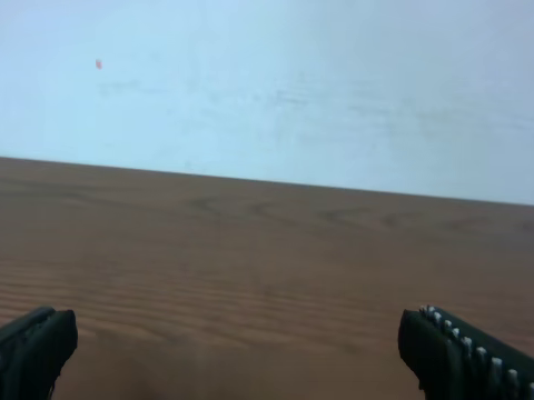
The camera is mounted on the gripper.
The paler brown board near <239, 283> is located 31 cm from the end effector's fingertips.
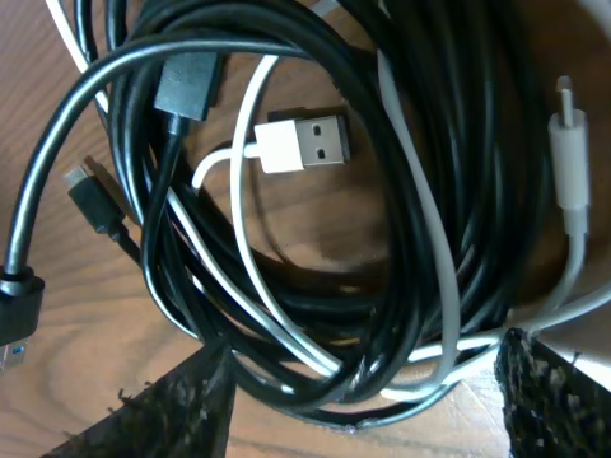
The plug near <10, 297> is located 9 cm from the end effector's fingertips.
